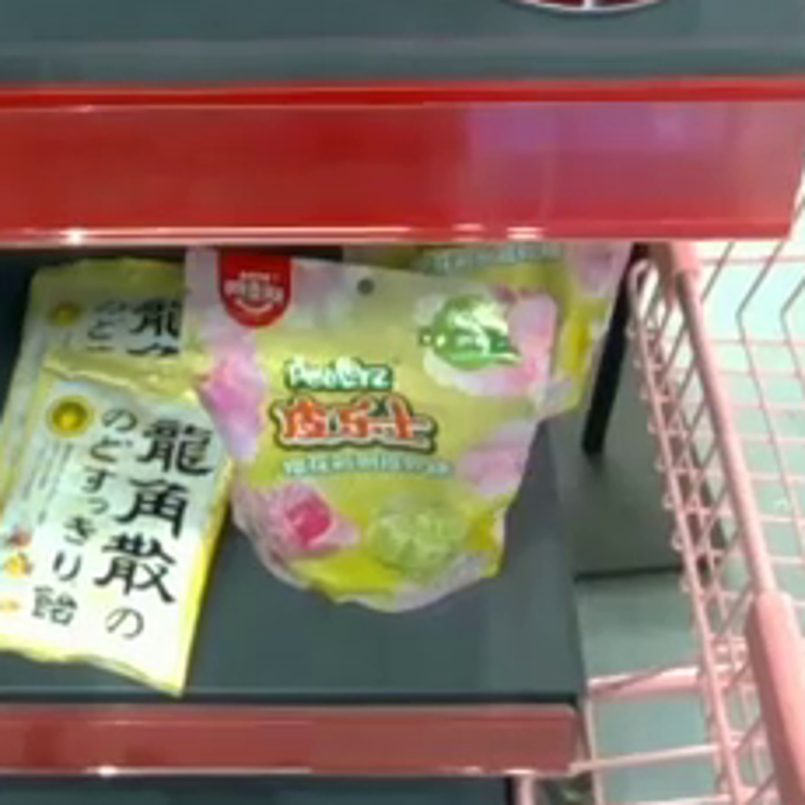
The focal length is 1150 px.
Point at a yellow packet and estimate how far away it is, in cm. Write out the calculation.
Location: (89, 586)
Endpoints: (63, 660), (126, 380)
Span in pixels = √((126 − 63)² + (660 − 380)²) = 287 px
Real span ≈ 16.0 cm
Distance = focal length × real span ÷ span in pixels = 1150 × 16.0 ÷ 287 = 64.1 cm
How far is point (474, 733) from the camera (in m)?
0.588
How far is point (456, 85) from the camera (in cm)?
26.7
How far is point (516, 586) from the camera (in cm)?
62.0
